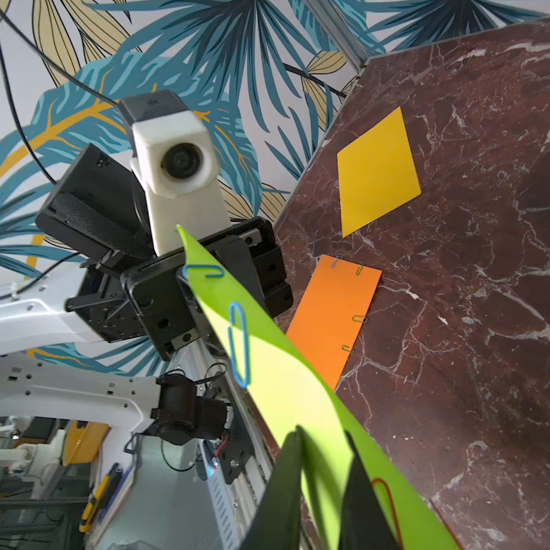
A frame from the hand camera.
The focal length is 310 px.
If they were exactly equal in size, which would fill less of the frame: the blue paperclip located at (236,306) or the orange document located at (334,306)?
The orange document.

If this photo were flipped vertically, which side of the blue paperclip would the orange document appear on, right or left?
Right.

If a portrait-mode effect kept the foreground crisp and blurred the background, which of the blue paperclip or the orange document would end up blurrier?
The orange document.

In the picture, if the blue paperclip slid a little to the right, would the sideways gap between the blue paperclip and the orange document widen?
No.

